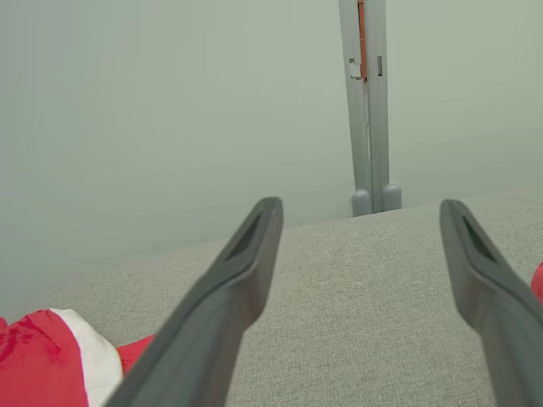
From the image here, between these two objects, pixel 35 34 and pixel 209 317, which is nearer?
pixel 209 317

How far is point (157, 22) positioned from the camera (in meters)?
0.61

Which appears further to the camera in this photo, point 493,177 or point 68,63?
point 493,177

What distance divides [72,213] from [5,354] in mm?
447

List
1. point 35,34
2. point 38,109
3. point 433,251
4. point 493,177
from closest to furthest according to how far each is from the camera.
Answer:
point 433,251, point 35,34, point 38,109, point 493,177

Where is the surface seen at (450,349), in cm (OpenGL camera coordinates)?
(12.9, -10.6, -25.9)

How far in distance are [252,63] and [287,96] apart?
3.10 inches

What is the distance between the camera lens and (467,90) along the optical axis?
0.66m

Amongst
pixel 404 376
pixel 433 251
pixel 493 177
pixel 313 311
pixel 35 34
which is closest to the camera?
pixel 404 376

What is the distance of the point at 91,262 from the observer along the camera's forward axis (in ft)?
2.61

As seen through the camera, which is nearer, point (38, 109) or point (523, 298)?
point (523, 298)

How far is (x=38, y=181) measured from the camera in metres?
0.72

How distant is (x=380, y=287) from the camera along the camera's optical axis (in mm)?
330

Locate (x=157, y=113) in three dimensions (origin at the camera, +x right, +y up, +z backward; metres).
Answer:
(-0.185, 0.150, -0.675)

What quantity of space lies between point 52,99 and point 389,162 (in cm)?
58.0

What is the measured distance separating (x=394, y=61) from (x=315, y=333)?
1.710 ft

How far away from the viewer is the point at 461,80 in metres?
0.65

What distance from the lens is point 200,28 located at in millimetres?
615

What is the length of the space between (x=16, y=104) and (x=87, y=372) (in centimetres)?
53.4

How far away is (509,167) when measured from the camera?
0.74 meters

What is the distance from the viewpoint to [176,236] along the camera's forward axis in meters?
0.78

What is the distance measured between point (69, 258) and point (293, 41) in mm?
573

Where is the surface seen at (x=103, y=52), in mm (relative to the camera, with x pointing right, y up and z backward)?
(-252, 232, -629)
